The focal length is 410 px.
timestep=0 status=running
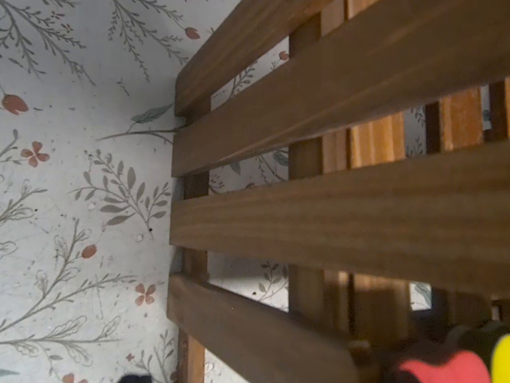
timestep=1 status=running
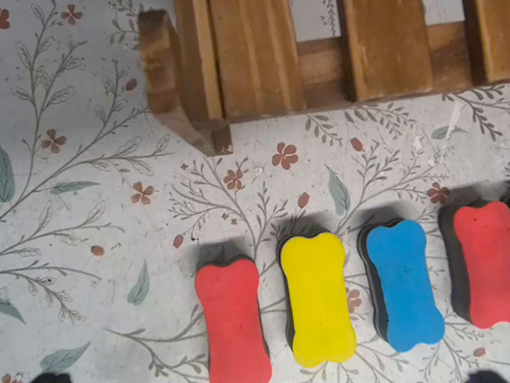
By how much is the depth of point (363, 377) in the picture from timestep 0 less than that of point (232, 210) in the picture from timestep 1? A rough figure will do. 0.16 m
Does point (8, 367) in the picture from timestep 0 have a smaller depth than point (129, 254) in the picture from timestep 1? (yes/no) yes
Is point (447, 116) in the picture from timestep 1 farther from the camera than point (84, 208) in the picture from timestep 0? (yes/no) yes
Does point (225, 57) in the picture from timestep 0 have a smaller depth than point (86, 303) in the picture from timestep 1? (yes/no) yes
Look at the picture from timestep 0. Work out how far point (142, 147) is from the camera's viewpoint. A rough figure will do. about 0.24 m
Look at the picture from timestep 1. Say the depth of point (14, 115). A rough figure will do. about 0.25 m
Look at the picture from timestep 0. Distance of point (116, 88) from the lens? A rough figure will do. about 0.24 m
